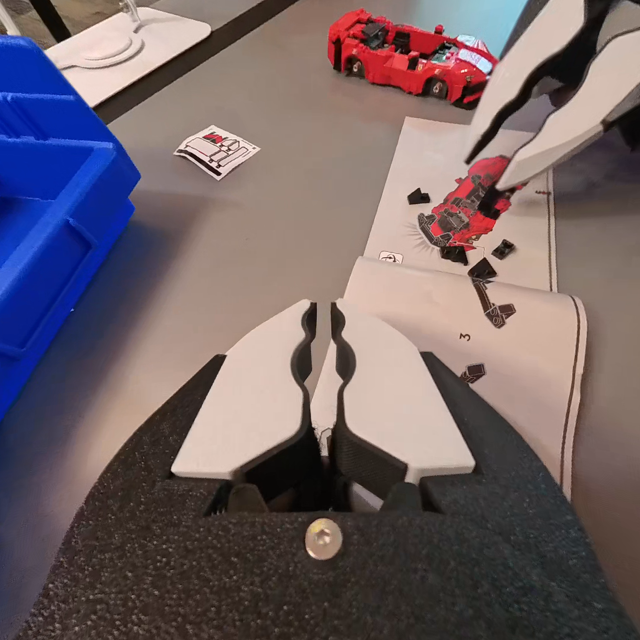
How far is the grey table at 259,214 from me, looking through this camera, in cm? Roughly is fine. It's 25 cm away.
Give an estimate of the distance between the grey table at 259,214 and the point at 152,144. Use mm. 150 mm or so.
